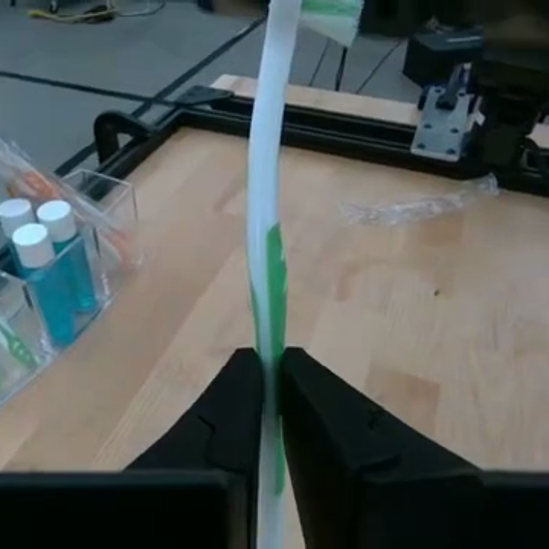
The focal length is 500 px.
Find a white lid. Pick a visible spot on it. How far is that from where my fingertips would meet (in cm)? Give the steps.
Where the fingertips would meet: at (265, 366), depth ≈ 11.0 cm
White lid: at (54, 214), depth ≈ 32.9 cm
Forward = object depth - fingertip depth = 32.9 - 11.0 = 21.9 cm
Right of the fingertips ≈ -12.0 cm
Down from the fingertips ≈ -6.3 cm
Distance = √(forward² + right² + down²) = √(21.9² + (-12.0)² + (-6.3)²) = 25.8 cm
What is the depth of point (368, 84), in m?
2.854
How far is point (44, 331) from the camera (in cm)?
34.4
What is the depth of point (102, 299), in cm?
39.0
